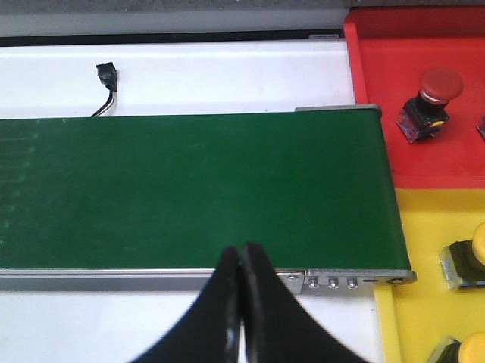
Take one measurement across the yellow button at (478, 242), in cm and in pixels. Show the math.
Actual size ~ 2.4 cm
Edges: (478, 226), (478, 259)
Apparent size = 259 - 226 = 33 px
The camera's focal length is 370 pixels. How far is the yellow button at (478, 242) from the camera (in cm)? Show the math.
Depth = focal length * actual size / apparent size = 370 * 2.4 / 33 = 26.9 cm
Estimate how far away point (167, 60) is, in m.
0.491
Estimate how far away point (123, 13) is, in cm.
46.6
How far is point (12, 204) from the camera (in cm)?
32.2
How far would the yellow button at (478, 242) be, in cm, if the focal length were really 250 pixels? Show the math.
Depth = focal length * actual size / apparent size = 250 * 2.4 / 33 = 18.2 cm
